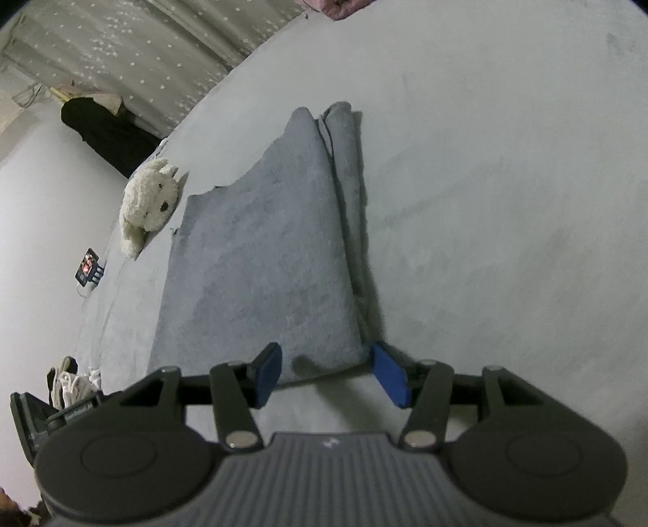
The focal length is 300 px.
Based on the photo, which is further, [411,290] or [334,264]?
[334,264]

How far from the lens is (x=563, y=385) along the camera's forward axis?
0.10m

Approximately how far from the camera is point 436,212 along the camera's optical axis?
17.5 cm

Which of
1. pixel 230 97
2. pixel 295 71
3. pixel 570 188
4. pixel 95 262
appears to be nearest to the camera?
pixel 570 188

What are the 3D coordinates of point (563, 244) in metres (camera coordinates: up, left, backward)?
(0.018, -0.120, -0.121)

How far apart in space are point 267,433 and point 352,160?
21.9 centimetres

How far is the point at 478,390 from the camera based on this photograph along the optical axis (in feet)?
0.27

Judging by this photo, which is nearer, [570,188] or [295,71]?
[570,188]

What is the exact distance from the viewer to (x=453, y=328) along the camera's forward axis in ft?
0.46

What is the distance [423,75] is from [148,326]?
490 millimetres

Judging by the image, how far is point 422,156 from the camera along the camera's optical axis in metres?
0.20

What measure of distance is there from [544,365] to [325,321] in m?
0.12

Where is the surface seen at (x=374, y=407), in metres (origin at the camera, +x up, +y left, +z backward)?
(-0.068, -0.023, -0.148)

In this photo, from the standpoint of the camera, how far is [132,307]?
493mm

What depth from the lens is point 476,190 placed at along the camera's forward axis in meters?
0.16

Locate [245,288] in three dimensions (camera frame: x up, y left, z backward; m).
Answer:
(-0.008, 0.069, -0.236)

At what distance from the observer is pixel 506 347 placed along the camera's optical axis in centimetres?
12.0

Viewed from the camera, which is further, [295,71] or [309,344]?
[295,71]

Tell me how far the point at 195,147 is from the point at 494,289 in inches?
31.61

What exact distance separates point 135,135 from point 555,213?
114.25 inches

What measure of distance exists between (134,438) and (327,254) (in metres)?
0.16

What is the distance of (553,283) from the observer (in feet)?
0.39

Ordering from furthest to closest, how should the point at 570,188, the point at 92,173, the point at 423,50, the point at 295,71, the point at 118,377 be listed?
the point at 92,173 > the point at 295,71 > the point at 118,377 > the point at 423,50 > the point at 570,188
